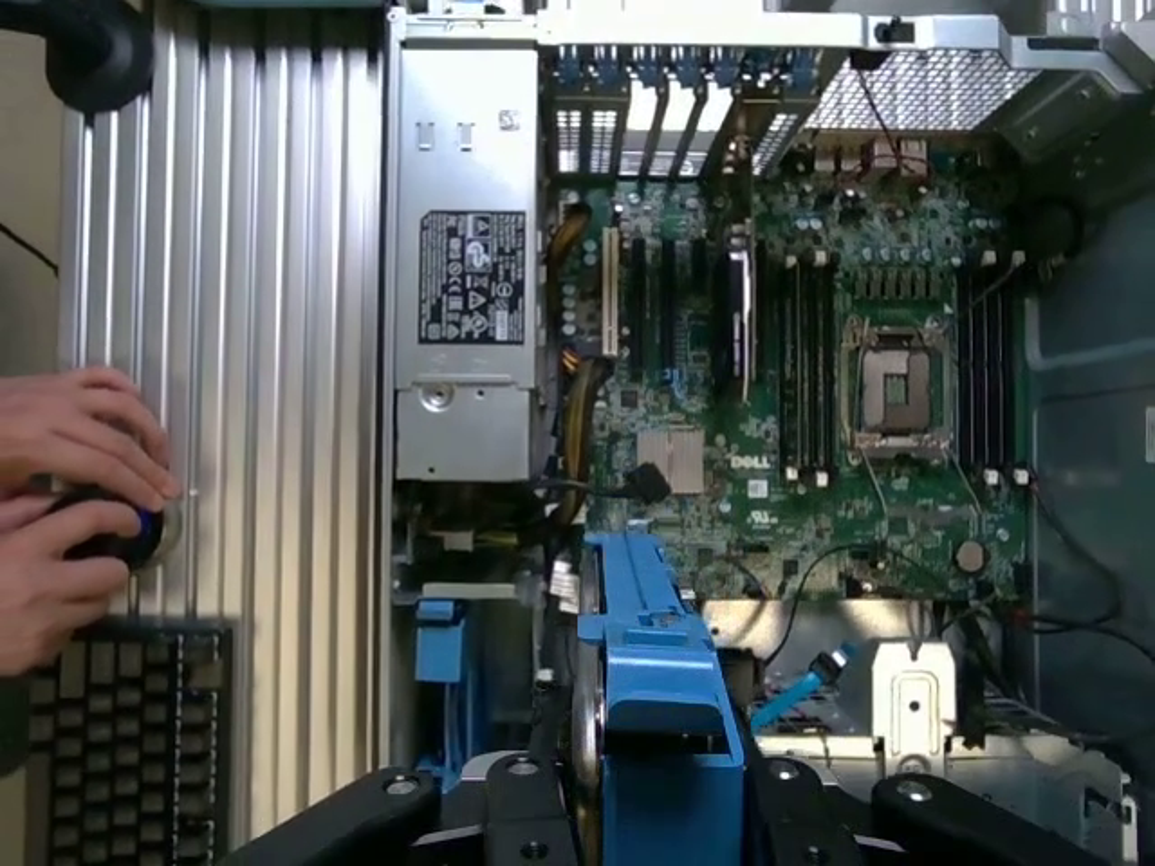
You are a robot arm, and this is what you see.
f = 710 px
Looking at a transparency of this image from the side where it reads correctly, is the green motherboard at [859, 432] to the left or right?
right
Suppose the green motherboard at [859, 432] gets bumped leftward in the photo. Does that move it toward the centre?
yes
